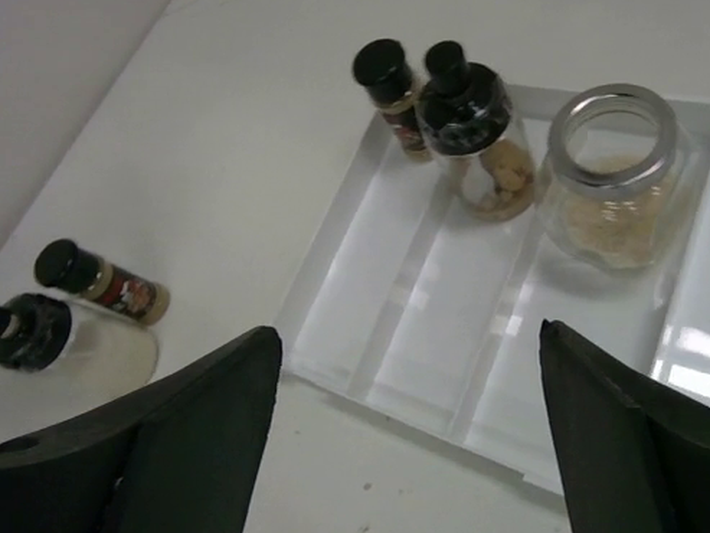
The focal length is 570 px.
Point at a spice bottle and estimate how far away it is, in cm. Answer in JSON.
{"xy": [69, 268], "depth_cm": 42.7}
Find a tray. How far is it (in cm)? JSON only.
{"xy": [418, 301], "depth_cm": 42.8}
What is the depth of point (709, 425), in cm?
7.9
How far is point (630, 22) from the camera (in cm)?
46.9
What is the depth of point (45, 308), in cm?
40.9
